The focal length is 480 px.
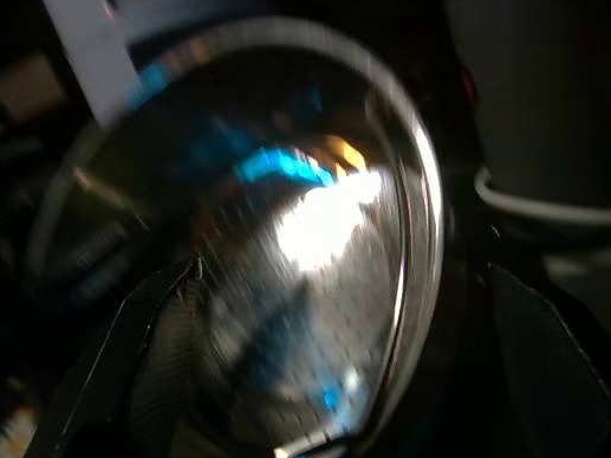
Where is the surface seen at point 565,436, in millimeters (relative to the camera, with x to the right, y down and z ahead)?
(41, 33, 77)

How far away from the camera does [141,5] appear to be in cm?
43.6

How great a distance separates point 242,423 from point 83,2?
0.40 metres

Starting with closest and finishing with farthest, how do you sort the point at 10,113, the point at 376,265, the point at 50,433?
the point at 50,433 < the point at 376,265 < the point at 10,113

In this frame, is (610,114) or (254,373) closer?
(254,373)

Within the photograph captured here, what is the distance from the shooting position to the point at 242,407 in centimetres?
20.9

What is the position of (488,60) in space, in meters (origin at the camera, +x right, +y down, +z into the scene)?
(0.155, -0.142, 0.395)

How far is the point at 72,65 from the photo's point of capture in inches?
18.44

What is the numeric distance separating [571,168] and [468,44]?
13.7 centimetres

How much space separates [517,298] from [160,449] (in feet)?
0.23

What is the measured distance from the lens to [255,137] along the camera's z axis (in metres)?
0.22

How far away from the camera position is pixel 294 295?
22.5cm

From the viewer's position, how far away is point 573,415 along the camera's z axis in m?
0.08

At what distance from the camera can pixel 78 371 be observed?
0.07 meters

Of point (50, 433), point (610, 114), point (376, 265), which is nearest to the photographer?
point (50, 433)

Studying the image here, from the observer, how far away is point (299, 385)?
0.679 feet

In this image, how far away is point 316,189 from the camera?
0.21 metres

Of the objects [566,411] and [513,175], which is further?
[513,175]

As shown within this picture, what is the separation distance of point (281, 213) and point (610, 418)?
17.8cm

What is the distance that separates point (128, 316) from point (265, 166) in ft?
0.47

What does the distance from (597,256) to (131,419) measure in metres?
0.45

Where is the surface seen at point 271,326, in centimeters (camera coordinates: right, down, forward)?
(-1.6, 4.5, 22.4)

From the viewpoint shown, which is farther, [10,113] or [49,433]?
[10,113]
